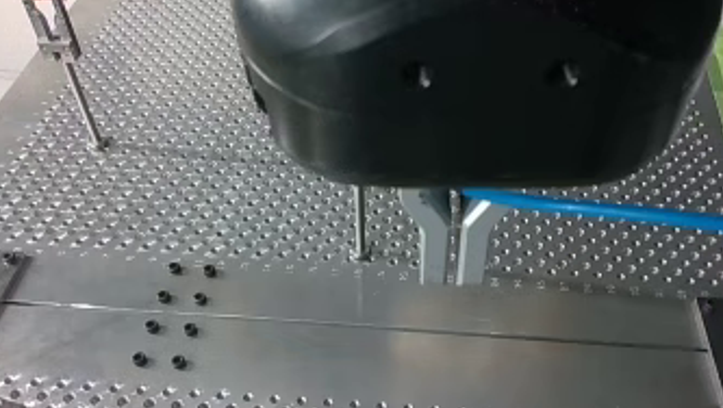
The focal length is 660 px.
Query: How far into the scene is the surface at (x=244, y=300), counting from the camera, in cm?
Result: Roughly 55.7 centimeters.
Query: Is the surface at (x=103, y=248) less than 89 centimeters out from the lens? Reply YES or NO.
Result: YES
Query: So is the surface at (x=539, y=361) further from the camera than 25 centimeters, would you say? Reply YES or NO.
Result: YES
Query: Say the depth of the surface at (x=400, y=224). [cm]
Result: Somewhere near 61.5 centimeters.
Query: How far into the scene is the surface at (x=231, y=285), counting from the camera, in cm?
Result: Maybe 56.8 centimeters.
